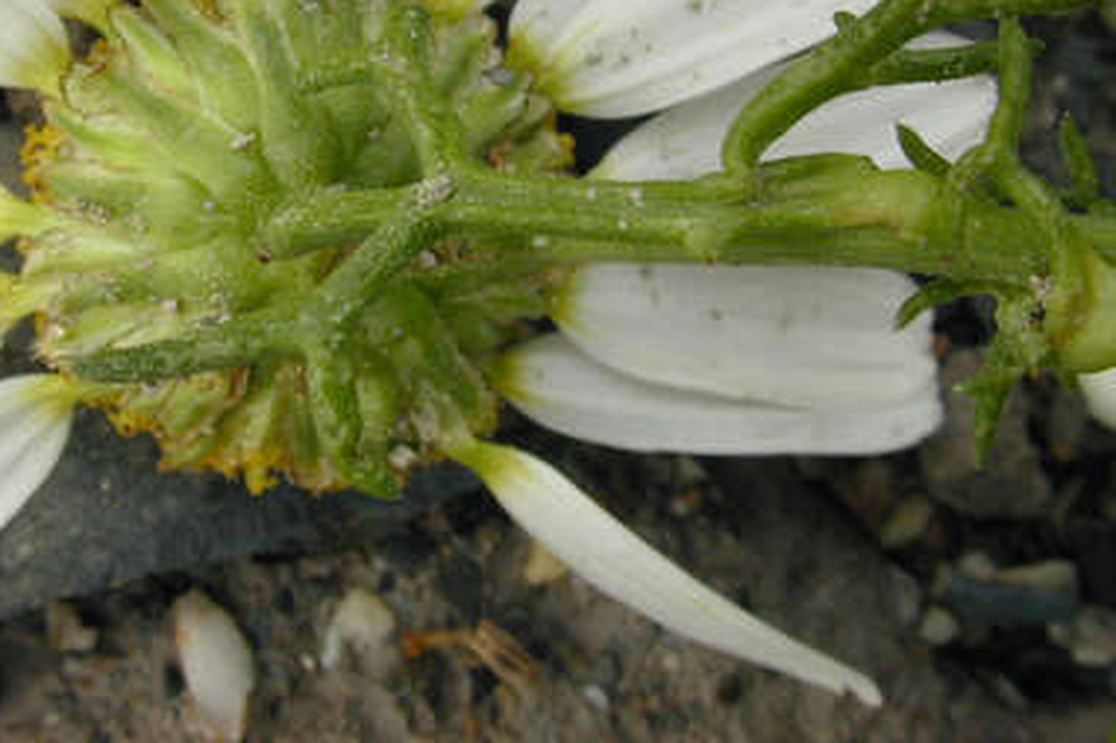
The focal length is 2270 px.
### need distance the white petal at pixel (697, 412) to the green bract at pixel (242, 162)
About 15 millimetres.

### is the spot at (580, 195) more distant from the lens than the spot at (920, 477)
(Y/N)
N

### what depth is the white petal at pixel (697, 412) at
About 64 millimetres.

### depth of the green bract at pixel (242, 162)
The camera is 59 millimetres from the green bract at pixel (242, 162).

